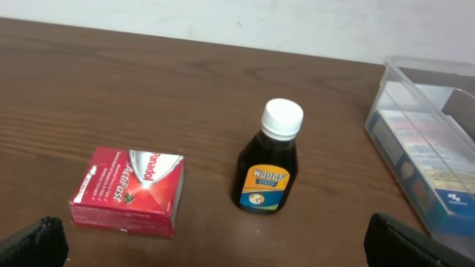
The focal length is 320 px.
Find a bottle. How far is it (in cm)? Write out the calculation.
Pixel: (267, 168)
Edges: (242, 151), (297, 160)
Span in the image = sqrt((297 - 242)^2 + (160 - 151)^2) = 56 px
Actual span: about 4.6 cm
Distance from the camera = focal length * actual span / span in the image = 320 * 4.6 / 56 = 26.3 cm
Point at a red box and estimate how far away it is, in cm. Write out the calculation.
Pixel: (126, 197)
Edges: (81, 185), (179, 196)
Span in the image = sqrt((179 - 81)^2 + (196 - 185)^2) = 99 px
Actual span: about 8.3 cm
Distance from the camera = focal length * actual span / span in the image = 320 * 8.3 / 99 = 26.8 cm
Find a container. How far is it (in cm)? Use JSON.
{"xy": [443, 119], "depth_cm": 29.4}
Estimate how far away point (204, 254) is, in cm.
26.3
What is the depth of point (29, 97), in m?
0.412
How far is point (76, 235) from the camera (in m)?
0.265
